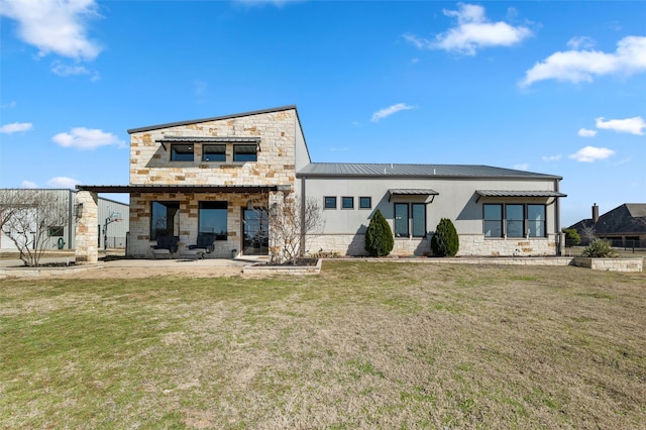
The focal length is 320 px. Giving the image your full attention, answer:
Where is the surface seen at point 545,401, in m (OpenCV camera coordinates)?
(2.18, 1.82, 3.14)

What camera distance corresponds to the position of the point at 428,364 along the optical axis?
3939 mm

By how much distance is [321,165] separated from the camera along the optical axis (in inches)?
839

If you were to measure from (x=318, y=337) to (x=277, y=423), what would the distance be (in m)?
2.16

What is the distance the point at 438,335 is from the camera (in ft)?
16.5

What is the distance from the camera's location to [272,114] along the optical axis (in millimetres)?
16609

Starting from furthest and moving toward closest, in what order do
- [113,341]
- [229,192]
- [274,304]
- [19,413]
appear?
1. [229,192]
2. [274,304]
3. [113,341]
4. [19,413]

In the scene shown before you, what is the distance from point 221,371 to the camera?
147 inches

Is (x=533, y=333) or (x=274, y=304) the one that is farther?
(x=274, y=304)

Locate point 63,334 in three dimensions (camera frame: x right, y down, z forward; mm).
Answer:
(-4020, 1850, 4969)

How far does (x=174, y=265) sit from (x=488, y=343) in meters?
10.9

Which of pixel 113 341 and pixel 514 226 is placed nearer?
pixel 113 341

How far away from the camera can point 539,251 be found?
17109 millimetres

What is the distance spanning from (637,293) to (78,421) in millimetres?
11996

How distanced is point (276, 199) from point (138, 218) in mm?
7570

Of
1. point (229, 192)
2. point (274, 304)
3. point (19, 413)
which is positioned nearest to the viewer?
point (19, 413)

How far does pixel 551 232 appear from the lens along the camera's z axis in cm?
1733

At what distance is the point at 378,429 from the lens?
2.69m

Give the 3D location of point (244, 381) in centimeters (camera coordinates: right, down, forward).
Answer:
(-86, 182, 352)

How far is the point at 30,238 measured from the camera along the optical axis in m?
25.9

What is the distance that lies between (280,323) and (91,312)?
3800mm

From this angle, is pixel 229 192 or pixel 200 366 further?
pixel 229 192

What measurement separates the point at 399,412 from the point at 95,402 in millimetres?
2862
